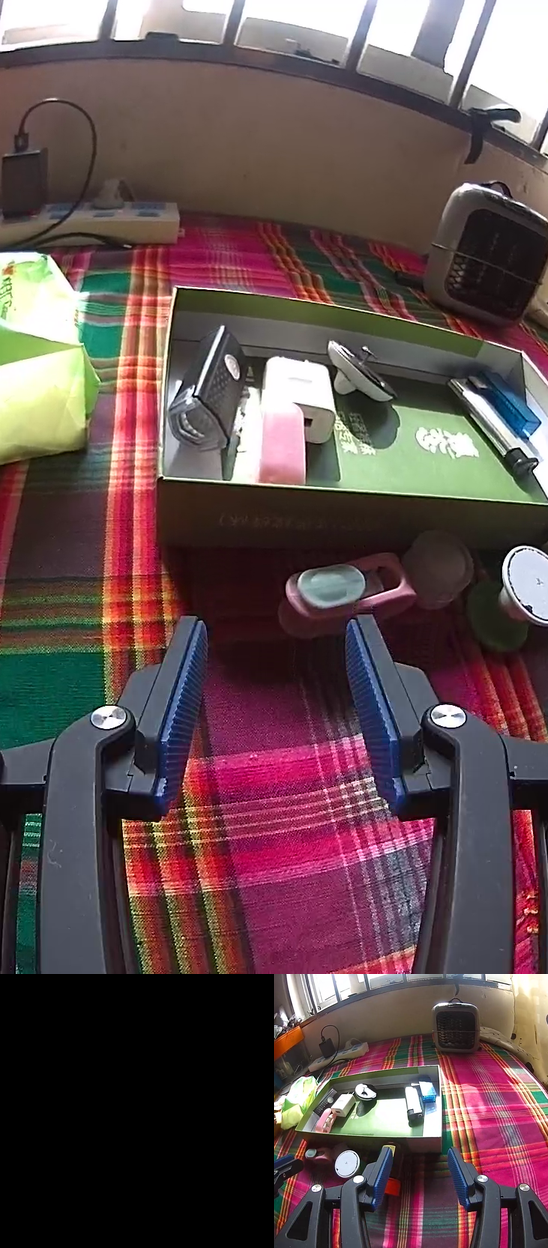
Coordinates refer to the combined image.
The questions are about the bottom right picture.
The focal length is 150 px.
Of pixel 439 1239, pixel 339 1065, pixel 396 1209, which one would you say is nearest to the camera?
pixel 439 1239

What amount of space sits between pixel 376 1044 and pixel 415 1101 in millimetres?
386

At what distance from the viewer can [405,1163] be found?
172mm

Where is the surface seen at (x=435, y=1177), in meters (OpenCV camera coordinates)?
(0.026, 0.075, 0.152)

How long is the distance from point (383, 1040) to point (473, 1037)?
14.09 inches

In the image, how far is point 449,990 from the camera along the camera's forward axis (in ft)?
1.196

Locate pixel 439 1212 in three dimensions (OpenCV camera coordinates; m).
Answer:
(0.028, 0.104, 0.124)

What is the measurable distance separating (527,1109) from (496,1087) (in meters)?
0.072

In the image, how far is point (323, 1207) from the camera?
0.055 m

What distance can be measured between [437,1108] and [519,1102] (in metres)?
0.146

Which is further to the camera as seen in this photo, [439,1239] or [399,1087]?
[399,1087]

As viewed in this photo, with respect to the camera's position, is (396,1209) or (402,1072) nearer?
(396,1209)

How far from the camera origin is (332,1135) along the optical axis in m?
0.178

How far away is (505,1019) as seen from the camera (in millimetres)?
381

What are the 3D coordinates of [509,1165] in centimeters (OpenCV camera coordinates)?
(11.7, 6.5, 13.9)

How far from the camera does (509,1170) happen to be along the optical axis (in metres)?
0.134

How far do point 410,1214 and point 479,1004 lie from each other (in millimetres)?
597

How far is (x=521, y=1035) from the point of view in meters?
0.370

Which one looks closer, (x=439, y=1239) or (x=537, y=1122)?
(x=439, y=1239)

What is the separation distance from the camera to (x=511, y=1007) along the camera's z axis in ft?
1.074

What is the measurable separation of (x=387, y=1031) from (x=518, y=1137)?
0.547 m

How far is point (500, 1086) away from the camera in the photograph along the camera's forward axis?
235 millimetres

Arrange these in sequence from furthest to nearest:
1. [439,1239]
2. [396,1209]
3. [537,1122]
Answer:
[537,1122] > [396,1209] > [439,1239]
